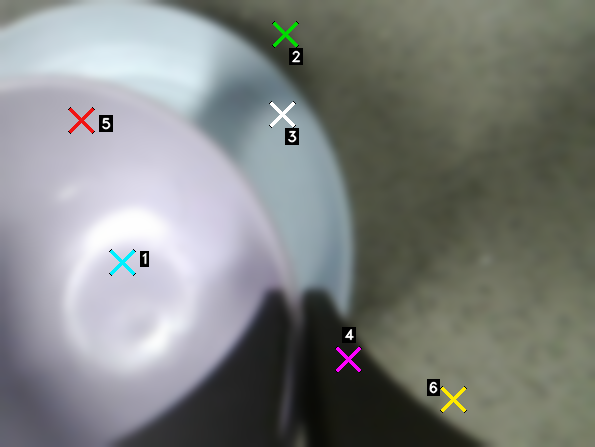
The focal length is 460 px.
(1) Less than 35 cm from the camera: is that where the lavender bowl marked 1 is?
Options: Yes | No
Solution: Yes
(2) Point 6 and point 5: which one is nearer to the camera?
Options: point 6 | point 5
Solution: point 5
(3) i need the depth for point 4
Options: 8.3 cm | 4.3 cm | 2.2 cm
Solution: 8.3 cm
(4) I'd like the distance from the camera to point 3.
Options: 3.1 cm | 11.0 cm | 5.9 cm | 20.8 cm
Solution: 20.8 cm
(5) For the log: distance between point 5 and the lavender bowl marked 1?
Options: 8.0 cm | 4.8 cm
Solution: 4.8 cm
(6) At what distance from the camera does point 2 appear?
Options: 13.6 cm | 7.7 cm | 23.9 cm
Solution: 23.9 cm
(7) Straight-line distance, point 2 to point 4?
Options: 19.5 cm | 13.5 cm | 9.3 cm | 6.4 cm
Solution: 19.5 cm
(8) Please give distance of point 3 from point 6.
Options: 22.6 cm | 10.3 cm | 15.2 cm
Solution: 15.2 cm
